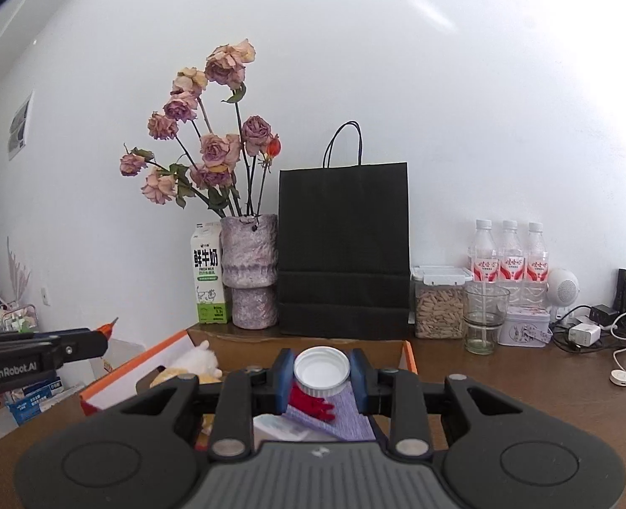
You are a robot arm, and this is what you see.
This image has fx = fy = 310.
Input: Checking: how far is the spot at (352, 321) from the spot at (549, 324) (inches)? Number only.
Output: 16.5
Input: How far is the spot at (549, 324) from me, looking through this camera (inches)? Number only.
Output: 19.4
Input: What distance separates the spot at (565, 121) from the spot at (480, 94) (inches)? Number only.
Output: 8.7
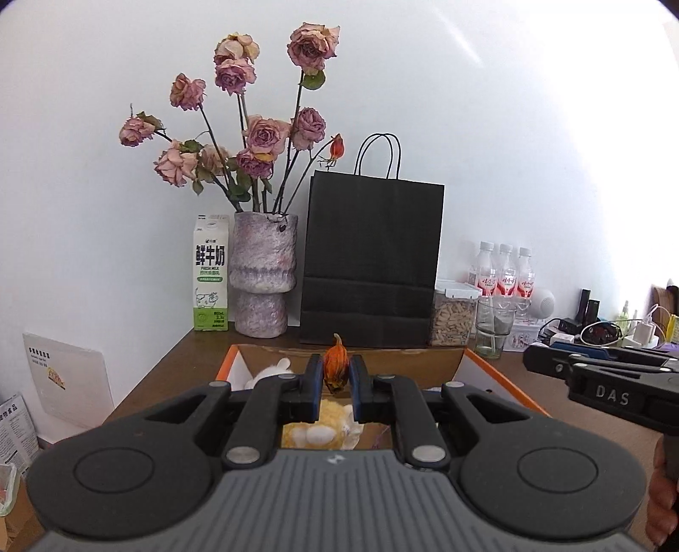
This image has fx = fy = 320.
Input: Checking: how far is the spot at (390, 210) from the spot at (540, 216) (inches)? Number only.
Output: 17.8
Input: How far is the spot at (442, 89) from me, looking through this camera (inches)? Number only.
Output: 24.4
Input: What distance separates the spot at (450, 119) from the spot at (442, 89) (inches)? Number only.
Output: 3.1
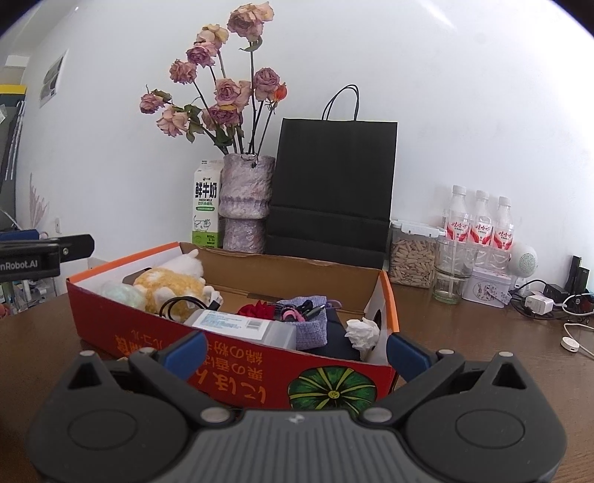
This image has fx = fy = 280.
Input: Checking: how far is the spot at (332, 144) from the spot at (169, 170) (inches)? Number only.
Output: 21.3
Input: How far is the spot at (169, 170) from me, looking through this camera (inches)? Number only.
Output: 30.2
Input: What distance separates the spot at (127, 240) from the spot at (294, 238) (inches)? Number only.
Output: 28.1
